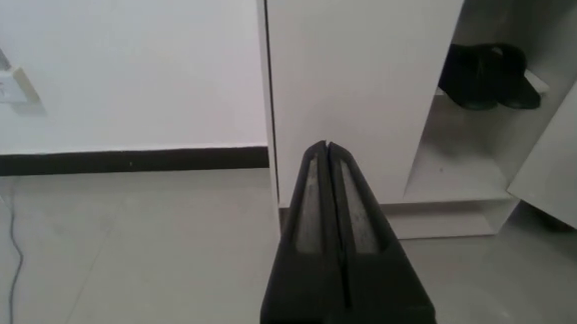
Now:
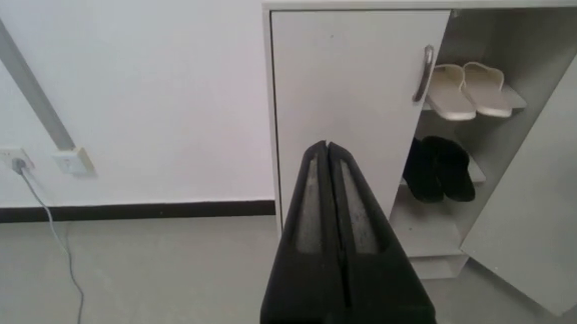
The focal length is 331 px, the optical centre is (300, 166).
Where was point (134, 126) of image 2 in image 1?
[85, 35]
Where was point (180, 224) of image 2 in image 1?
[153, 178]
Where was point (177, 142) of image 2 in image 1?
[143, 61]
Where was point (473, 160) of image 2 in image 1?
[529, 69]
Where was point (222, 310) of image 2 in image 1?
[200, 276]
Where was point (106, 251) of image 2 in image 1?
[59, 209]
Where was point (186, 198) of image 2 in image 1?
[160, 144]
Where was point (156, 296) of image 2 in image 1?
[116, 260]
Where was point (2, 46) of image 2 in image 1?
out of view
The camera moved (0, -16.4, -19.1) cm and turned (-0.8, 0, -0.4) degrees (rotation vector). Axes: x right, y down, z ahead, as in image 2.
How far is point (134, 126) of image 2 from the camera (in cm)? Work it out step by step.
Match in image 1: (85, 35)
Lens distortion: small
With the camera's turn undone = (85, 35) rotated by (0.8, 0, 0.4) degrees = (85, 28)
Disparity in y = 28 − 126 = -98 px
Pixels from centre = 28 − 166 = -138 px
Depth = (focal length × move down − pixels from centre × move ahead) ÷ disparity = (331 × (-16.4) − (-138) × (-19.1)) ÷ (-98) = (-5428.4 − 2635.8) ÷ (-98) = -8064.2 ÷ (-98) = 82.3 cm
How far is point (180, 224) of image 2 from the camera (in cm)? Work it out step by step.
Match in image 1: (153, 178)
Lens distortion: small
With the camera's turn undone = (153, 178) rotated by (0.8, 0, 0.4) degrees = (153, 172)
Disparity in y = 172 − 224 = -52 px
Pixels from centre = 172 − 166 = 6 px
Depth = (focal length × move down − pixels from centre × move ahead) ÷ disparity = (331 × (-16.4) − 6 × (-19.1)) ÷ (-52) = (-5428.4 − (-114.6)) ÷ (-52) = -5313.8 ÷ (-52) = 102.2 cm
